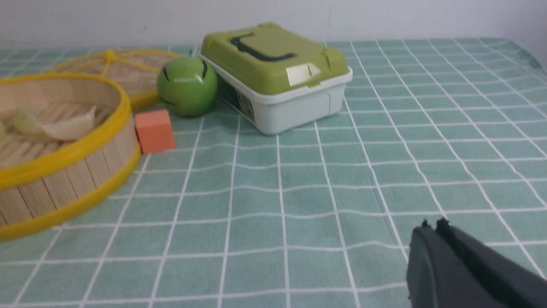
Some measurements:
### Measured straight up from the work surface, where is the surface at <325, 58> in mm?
77 mm

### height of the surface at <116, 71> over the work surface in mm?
29 mm

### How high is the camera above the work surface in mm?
238 mm

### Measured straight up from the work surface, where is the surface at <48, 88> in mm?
44 mm

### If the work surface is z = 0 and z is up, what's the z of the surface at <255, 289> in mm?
0 mm

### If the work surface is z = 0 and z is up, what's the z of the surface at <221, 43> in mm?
79 mm

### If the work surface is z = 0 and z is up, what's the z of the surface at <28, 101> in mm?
33 mm

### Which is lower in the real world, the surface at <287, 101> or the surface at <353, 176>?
the surface at <353, 176>

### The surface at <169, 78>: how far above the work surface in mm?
57 mm

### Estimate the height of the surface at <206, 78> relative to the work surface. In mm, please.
53 mm

